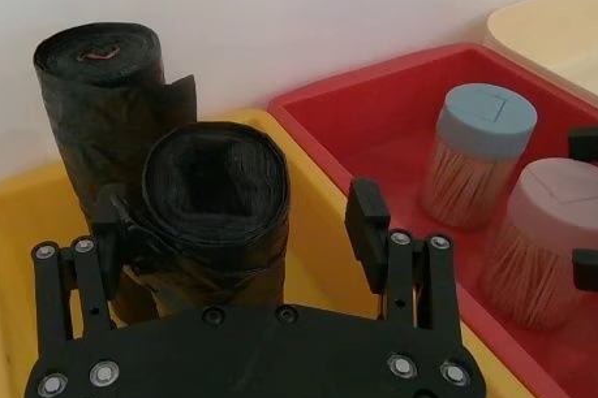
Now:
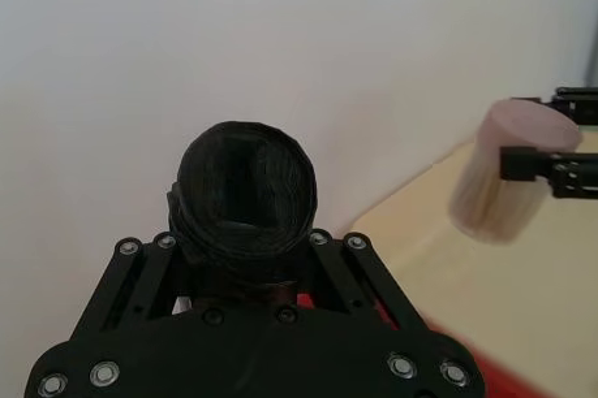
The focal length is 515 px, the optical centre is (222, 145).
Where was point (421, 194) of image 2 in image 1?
[584, 4]
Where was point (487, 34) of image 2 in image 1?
out of view
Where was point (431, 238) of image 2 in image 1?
[579, 61]
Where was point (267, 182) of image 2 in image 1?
moved
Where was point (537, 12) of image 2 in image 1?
out of view
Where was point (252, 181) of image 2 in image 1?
moved
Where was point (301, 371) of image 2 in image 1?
on the gripper
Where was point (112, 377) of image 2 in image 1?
on the gripper
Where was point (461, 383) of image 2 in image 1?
on the gripper
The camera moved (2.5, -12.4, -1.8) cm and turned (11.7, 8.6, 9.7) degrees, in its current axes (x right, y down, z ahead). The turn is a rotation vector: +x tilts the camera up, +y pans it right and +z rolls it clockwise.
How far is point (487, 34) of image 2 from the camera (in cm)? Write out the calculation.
In image 1: out of view, so can't triangulate
Estimated depth ~ 55.3 cm
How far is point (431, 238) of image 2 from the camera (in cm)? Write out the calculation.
In image 1: (579, 61)
Lens distortion: small
Without the rotation = (579, 61) rotated by (-11.7, -8.6, -9.7) degrees = (460, 122)
Parallax in y = 122 - 238 = -116 px
Pixels from centre = 122 - 145 = -23 px
Depth = (focal length * move down - pixels from centre * move ahead) / parallax = (515 * (-12.4) - (-23) * (-1.8)) / (-116) = (-6386 - 41.4) / (-116) = -6427.4 / (-116) = 55.4 cm
